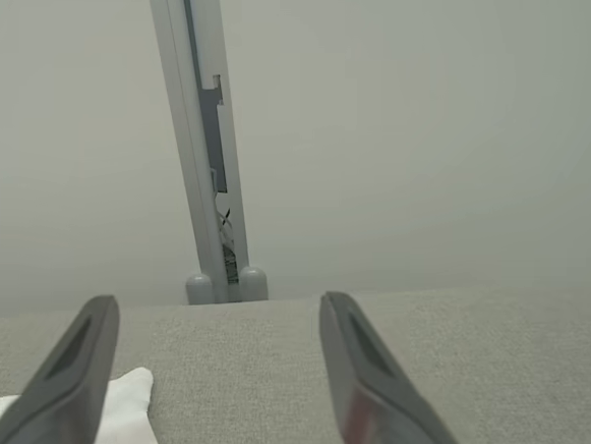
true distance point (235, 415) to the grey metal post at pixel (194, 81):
44 centimetres
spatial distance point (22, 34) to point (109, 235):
27 centimetres
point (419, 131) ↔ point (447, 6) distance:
13 centimetres
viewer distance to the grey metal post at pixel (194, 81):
61 centimetres
